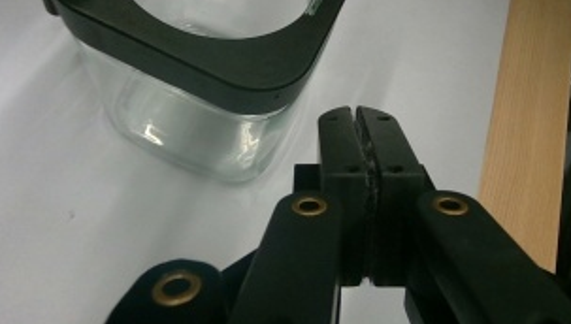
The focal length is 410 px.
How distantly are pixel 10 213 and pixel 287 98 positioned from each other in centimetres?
11.8

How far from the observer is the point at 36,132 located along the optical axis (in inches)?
6.86

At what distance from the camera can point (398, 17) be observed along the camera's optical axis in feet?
0.782

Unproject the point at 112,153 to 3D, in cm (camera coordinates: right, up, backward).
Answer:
(-7.1, 0.4, -17.7)

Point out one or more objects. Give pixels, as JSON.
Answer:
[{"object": "jar", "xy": [208, 36]}]

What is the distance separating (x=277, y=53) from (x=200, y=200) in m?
0.087

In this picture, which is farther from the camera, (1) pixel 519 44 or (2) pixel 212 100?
(1) pixel 519 44

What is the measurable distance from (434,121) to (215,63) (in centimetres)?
14.7

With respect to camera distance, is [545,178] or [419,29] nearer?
[545,178]

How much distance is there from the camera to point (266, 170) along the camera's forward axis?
0.186 m

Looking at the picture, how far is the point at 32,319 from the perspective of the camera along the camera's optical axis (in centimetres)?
15.0

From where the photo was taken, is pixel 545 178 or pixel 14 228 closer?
pixel 14 228

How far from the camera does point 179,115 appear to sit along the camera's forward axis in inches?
7.31

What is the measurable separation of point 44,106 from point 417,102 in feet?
0.579

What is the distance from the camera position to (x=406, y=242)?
3.12 inches

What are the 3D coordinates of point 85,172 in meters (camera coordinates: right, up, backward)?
(-0.079, -0.004, -0.172)

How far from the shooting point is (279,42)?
111 millimetres

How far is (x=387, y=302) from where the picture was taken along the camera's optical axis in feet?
0.568
